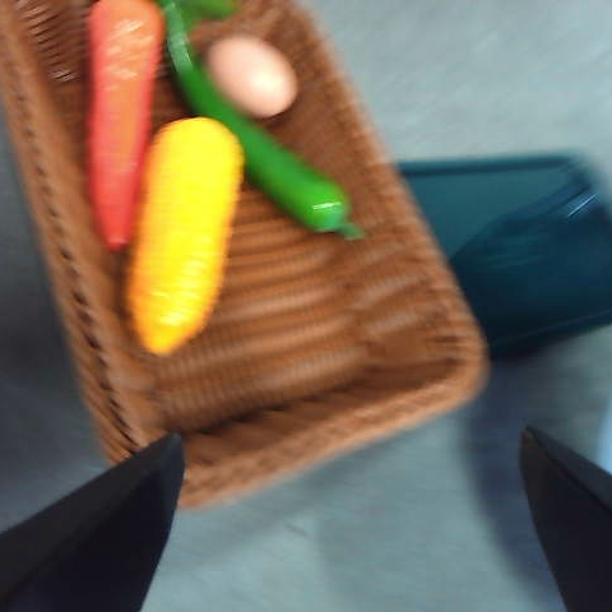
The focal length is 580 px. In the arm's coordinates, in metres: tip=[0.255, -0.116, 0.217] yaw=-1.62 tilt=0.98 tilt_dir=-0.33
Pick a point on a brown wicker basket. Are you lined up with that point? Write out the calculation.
Brown wicker basket: at (318, 421)
Spot straight below the gripper: (202, 576)
Gap right in the image ~ 0.036 m
Gap up in the image ~ 0.061 m
Image right, in the arm's axes = (cos(yaw), sin(yaw)) = (cos(-1.62), sin(-1.62)) = (-0.049, -0.999)
Image up, in the arm's axes = (-sin(yaw), cos(yaw)) = (0.999, -0.049)
Move = gap right * image right + gap up * image up = 0.036 * (-0.049, -0.999) + 0.061 * (0.999, -0.049) = (0.059, -0.039) m
Goal = tip + move = (0.255, -0.116) + (0.059, -0.039) = (0.314, -0.155) m
Distance to move = sqrt(0.059**2 + (-0.039)**2) = 0.071 m
Lined up (within 0.02 m)? 0.071 >= 0.02, so no
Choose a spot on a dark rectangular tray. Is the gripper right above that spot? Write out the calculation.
Dark rectangular tray: at (548, 255)
Spot straight below the gripper: (202, 576)
Gap right in the image ~ 0.246 m
Gap up in the image ~ 0.249 m
Image right, in the arm's axes = (cos(yaw), sin(yaw)) = (cos(-1.62), sin(-1.62)) = (-0.049, -0.999)
Image up, in the arm's axes = (-sin(yaw), cos(yaw)) = (0.999, -0.049)
Move = gap right * image right + gap up * image up = 0.246 * (-0.049, -0.999) + 0.249 * (0.999, -0.049) = (0.237, -0.258) m
Goal = tip + move = (0.255, -0.116) + (0.237, -0.258) = (0.492, -0.374) m
Distance to move = sqrt(0.237**2 + (-0.258)**2) = 0.350 m
Lined up (within 0.02 m)? 0.350 >= 0.02, so no
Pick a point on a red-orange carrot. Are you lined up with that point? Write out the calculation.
Red-orange carrot: at (121, 115)
Spot straight below the gripper: (202, 576)
Gap right in the image ~ -0.082 m
Gap up in the image ~ 0.213 m
Image right, in the arm's axes = (cos(yaw), sin(yaw)) = (cos(-1.62), sin(-1.62)) = (-0.049, -0.999)
Image up, in the arm's axes = (-sin(yaw), cos(yaw)) = (0.999, -0.049)
Move = gap right * image right + gap up * image up = -0.082 * (-0.049, -0.999) + 0.213 * (0.999, -0.049) = (0.217, 0.071) m
Goal = tip + move = (0.255, -0.116) + (0.217, 0.071) = (0.472, -0.045) m
Distance to move = sqrt(0.217**2 + 0.071**2) = 0.228 m
Lined up (within 0.02 m)? 0.228 >= 0.02, so no
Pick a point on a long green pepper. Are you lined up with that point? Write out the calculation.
Long green pepper: at (269, 160)
Spot straight below the gripper: (202, 576)
Gap right in the image ~ 0.001 m
Gap up in the image ~ 0.224 m
Image right, in the arm's axes = (cos(yaw), sin(yaw)) = (cos(-1.62), sin(-1.62)) = (-0.049, -0.999)
Image up, in the arm's axes = (-sin(yaw), cos(yaw)) = (0.999, -0.049)
Move = gap right * image right + gap up * image up = 0.001 * (-0.049, -0.999) + 0.224 * (0.999, -0.049) = (0.224, -0.012) m
Goal = tip + move = (0.255, -0.116) + (0.224, -0.012) = (0.479, -0.128) m
Distance to move = sqrt(0.224**2 + (-0.012)**2) = 0.224 m
Lined up (within 0.02 m)? 0.224 >= 0.02, so no
